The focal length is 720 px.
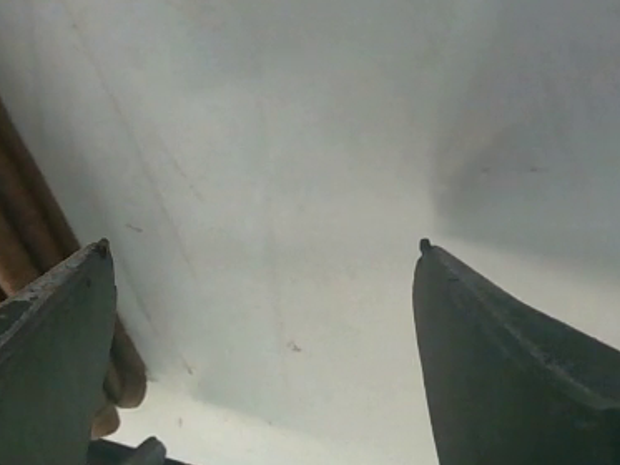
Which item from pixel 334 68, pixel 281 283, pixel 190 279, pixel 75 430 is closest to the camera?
pixel 75 430

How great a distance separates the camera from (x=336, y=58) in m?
0.148

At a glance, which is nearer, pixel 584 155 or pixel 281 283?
pixel 584 155

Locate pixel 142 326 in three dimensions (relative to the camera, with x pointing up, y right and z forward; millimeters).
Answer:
(-34, -61, 259)

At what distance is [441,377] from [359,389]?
0.261 ft

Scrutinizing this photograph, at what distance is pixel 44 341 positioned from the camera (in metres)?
0.101

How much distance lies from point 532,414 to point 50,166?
0.190 metres

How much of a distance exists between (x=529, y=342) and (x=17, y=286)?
0.212m

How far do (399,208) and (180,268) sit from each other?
88 millimetres

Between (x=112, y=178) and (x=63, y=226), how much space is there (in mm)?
42

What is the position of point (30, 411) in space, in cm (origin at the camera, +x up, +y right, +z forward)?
(-2.4, -3.8, 9.6)

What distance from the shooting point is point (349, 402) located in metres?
0.213

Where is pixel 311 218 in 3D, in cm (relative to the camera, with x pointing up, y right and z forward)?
(0.4, 0.0, 17.9)

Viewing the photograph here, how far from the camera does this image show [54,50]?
19.8 cm

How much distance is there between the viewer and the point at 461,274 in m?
0.128

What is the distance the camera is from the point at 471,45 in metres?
0.131

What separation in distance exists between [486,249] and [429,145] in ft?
0.086

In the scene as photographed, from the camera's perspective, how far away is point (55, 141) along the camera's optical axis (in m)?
0.223

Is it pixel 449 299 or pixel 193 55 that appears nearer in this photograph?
pixel 449 299

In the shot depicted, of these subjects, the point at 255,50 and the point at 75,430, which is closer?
the point at 75,430

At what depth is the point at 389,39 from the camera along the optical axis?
13.9cm

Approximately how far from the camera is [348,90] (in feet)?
0.496

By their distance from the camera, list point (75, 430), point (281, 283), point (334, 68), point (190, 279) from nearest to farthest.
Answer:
point (75, 430)
point (334, 68)
point (281, 283)
point (190, 279)
